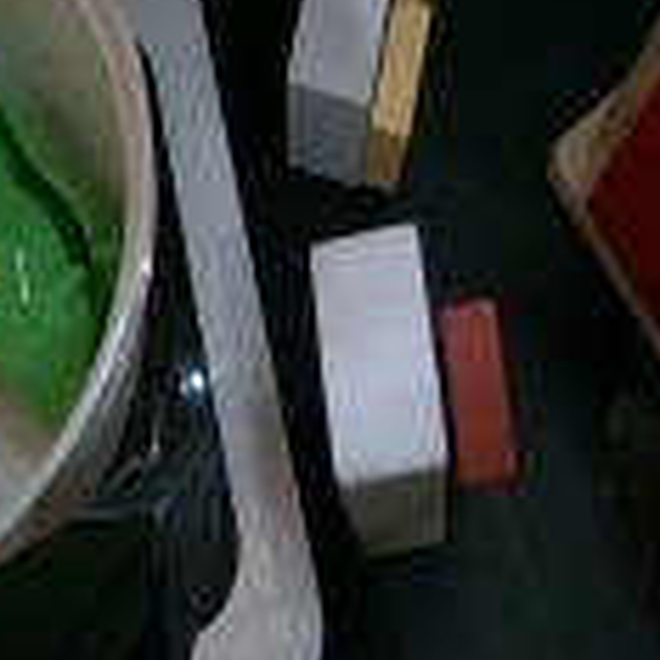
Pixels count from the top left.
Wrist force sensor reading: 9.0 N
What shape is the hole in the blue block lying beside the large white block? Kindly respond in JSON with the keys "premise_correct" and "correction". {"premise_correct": false, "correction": "The block beside the large white block is red, and no hole is visible in it."}
The spot at pixel (x=132, y=284) from the spot at (x=403, y=392), distance? 51 millimetres
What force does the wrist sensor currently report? The wrist force sensor reports 9.0 N.
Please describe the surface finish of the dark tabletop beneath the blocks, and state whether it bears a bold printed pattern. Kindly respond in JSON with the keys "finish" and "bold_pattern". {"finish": "plain and mostly smooth", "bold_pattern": false}
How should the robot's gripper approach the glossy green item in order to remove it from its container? From above, avoiding the rim.
